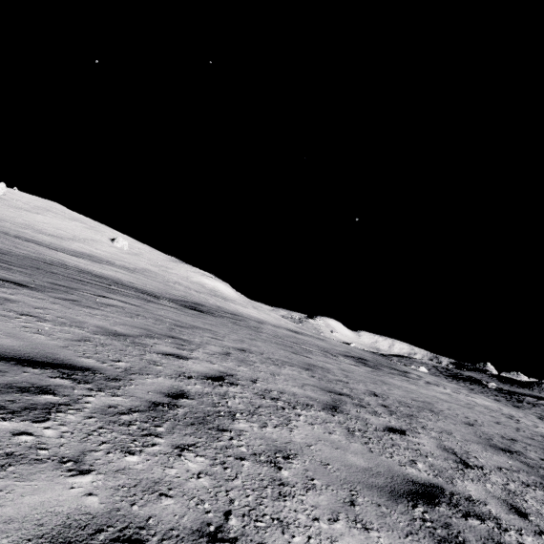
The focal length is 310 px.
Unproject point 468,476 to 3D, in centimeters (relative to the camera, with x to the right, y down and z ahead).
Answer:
(269, 280, 408)

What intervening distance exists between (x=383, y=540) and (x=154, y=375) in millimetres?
3065

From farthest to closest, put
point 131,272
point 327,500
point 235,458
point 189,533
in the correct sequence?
point 131,272 > point 235,458 > point 327,500 > point 189,533

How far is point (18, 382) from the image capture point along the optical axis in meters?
2.71

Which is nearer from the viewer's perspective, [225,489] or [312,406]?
[225,489]

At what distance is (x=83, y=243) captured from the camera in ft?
191

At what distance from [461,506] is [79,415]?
12.2 feet

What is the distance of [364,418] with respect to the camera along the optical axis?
548cm

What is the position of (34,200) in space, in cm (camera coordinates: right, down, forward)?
(-5277, -1577, 7061)

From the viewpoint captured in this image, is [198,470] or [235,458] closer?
[198,470]

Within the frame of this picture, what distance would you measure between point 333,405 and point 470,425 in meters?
6.43

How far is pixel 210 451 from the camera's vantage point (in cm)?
256

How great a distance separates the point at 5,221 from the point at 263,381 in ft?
196

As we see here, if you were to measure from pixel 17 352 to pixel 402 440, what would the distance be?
17.5 ft

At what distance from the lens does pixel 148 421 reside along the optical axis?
9.01 ft

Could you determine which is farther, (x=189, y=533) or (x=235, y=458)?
(x=235, y=458)

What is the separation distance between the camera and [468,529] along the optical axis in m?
2.62

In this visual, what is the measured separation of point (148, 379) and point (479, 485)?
4.46 meters

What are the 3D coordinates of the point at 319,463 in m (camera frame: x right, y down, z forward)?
(0.47, 1.88, 3.00)

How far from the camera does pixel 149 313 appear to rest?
10.4 metres

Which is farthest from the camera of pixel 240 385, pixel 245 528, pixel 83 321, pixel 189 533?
pixel 83 321

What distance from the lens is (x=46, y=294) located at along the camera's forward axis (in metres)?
7.51

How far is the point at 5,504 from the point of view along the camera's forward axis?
1.48 metres
